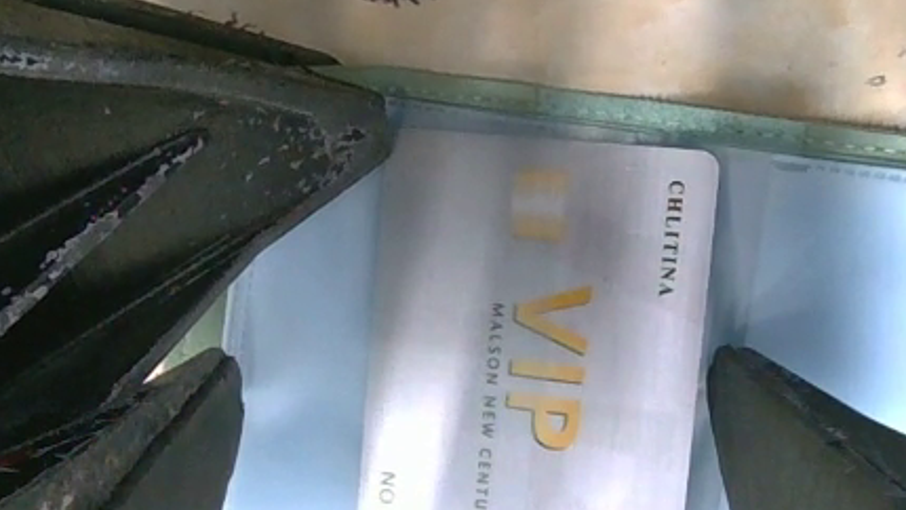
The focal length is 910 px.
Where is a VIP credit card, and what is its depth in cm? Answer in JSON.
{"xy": [542, 232], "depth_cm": 15.6}
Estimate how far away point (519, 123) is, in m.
0.15
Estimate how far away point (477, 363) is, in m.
0.16
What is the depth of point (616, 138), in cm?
15.2
